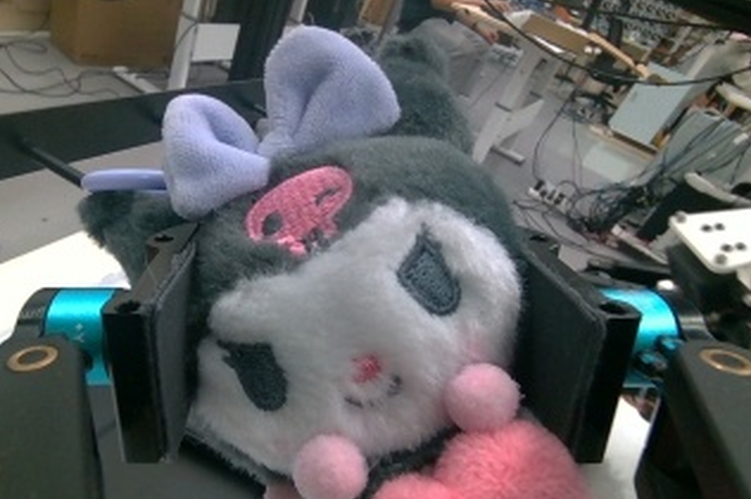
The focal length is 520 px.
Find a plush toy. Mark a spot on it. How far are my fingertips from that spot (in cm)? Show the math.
Where the fingertips would meet: pixel (343, 290), depth ≈ 11.4 cm
Plush toy: pixel (357, 298), depth ≈ 8.1 cm
Ahead = object depth - fingertip depth = 8.1 - 11.4 = -3.3 cm
Right of the fingertips ≈ 0.0 cm
Down from the fingertips ≈ -0.1 cm
Straight-line distance = √(ahead² + right² + down²) = √((-3.3)² + 0.0² + (-0.1)²) = 3.3 cm
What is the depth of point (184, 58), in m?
2.058
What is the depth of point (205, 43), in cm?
213.6
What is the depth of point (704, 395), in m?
0.061
